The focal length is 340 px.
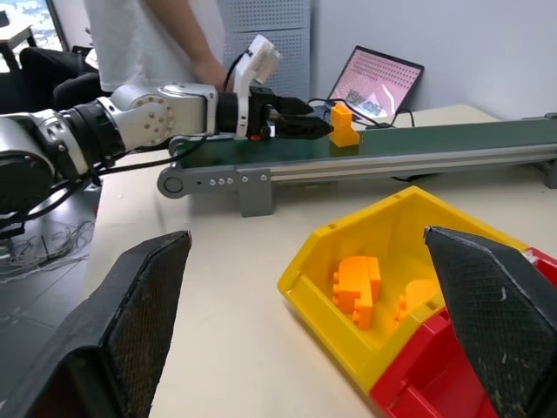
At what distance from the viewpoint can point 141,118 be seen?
35.5 cm

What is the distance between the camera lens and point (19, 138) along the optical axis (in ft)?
0.964

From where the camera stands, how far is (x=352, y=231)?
307 mm

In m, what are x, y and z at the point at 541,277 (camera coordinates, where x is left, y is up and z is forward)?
(-0.053, -0.014, 0.067)

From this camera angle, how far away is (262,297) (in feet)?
1.073

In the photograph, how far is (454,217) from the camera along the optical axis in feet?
1.028

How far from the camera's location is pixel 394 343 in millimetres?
217

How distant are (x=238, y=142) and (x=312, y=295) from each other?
0.256 metres

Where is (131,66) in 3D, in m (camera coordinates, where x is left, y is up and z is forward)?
(0.333, 0.333, 0.798)

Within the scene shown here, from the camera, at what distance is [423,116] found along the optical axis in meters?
0.762

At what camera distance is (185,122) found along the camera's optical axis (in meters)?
0.388

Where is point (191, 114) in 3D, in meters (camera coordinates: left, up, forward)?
(0.092, 0.106, 0.385)

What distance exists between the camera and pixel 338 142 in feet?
1.487

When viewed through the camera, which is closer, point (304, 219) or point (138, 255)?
point (138, 255)

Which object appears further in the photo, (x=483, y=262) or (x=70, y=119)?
(x=70, y=119)

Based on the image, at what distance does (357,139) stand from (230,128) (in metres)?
0.173

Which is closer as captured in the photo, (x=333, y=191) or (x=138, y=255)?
(x=138, y=255)

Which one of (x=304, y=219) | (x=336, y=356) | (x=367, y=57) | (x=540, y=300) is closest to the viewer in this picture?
(x=540, y=300)

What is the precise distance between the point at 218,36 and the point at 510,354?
0.910 metres

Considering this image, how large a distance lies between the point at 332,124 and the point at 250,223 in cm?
17.0

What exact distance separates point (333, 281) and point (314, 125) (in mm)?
204

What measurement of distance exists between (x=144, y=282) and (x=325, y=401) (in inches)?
8.84

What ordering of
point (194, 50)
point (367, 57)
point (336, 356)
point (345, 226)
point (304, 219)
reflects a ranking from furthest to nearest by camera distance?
point (367, 57)
point (194, 50)
point (304, 219)
point (345, 226)
point (336, 356)
